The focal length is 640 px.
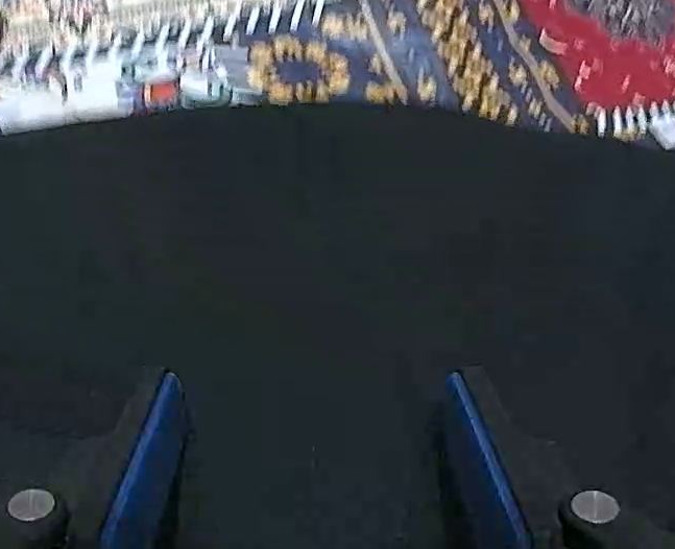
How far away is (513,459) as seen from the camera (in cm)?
9.0

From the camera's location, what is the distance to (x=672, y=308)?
179 millimetres

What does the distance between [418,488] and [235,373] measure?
49 millimetres

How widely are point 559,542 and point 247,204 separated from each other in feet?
0.39

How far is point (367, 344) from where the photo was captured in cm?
15.4

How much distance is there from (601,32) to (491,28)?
77 millimetres

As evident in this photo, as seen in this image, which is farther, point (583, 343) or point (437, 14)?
point (437, 14)

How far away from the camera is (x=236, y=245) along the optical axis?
16.2 centimetres

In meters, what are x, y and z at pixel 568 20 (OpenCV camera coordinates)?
(0.122, -0.130, 0.302)

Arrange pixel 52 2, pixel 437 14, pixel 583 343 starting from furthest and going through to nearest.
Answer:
pixel 437 14
pixel 52 2
pixel 583 343

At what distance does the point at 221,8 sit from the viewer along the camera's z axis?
257 millimetres

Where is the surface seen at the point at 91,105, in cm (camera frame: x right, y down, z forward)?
(-9.5, -6.4, 22.8)

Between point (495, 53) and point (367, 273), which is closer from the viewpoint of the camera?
point (367, 273)

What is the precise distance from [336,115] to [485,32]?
13.1 cm

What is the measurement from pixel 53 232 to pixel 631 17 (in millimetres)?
328

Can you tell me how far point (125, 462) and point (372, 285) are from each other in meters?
0.09

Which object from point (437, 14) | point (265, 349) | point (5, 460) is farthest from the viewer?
point (437, 14)

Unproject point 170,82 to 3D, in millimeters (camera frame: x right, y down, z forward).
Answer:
(-65, -74, 237)

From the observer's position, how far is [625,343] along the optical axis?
170 mm

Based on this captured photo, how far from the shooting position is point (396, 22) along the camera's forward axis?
26.6 cm

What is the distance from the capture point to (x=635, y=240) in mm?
181

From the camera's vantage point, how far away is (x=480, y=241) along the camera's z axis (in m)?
0.18

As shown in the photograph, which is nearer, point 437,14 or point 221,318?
point 221,318
